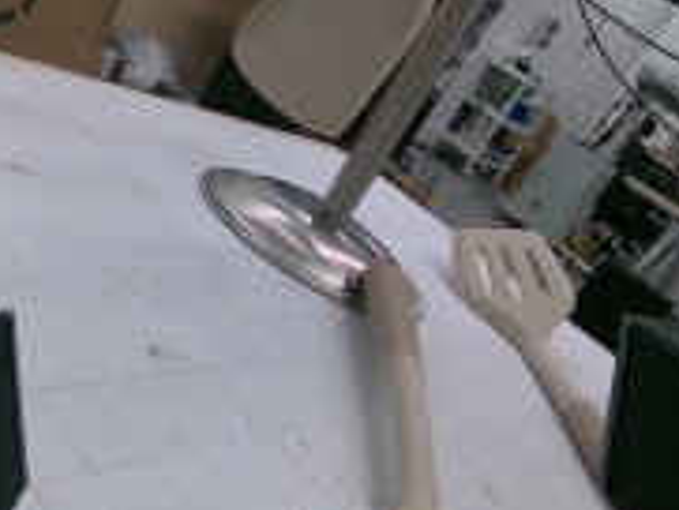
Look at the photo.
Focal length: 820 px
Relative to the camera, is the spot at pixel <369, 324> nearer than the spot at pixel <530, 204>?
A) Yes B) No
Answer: A
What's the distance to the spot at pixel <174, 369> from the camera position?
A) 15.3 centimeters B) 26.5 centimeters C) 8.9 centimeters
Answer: B
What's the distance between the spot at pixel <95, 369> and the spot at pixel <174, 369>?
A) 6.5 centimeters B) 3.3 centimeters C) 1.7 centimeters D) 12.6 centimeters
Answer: B
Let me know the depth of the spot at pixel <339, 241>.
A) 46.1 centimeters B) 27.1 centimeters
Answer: A
